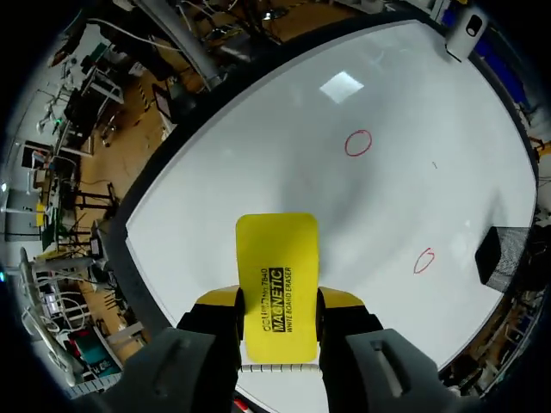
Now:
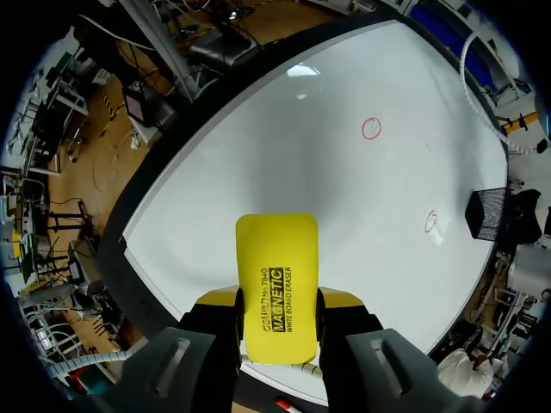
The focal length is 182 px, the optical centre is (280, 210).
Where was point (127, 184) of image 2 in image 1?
[133, 183]
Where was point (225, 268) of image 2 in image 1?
[193, 270]
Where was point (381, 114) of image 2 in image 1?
[376, 125]
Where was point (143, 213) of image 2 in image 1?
[141, 211]
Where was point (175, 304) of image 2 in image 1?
[156, 290]
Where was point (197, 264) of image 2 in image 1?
[174, 261]
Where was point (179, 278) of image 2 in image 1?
[161, 270]
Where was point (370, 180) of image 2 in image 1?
[346, 205]
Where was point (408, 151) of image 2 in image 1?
[406, 171]
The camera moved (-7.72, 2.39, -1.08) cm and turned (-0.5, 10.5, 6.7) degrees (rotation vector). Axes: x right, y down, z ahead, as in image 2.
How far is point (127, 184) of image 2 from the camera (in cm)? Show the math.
Same point in image 1: (133, 183)
Lens distortion: too large to triangulate
Depth by eye ≈ 21.1 cm
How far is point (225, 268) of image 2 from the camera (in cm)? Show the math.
Same point in image 1: (193, 270)
Lens distortion: too large to triangulate
Depth by eye ≈ 20.2 cm
